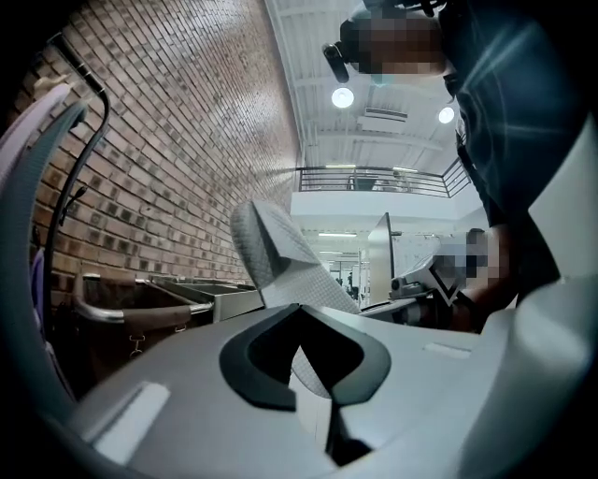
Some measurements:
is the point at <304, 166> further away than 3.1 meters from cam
Yes.
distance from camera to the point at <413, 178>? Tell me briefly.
3.15 meters, roughly.
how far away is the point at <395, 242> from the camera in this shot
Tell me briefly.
Estimated at 1.98 meters.
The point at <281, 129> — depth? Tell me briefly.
Approximately 2.24 meters.
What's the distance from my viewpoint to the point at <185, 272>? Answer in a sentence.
It's 0.67 meters away.
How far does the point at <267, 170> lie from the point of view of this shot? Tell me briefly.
About 1.79 meters.
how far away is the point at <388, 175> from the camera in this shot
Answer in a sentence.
The camera is 3.25 meters from the point at <388, 175>.
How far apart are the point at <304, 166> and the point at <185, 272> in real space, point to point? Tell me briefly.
Looks like 4.05 meters.
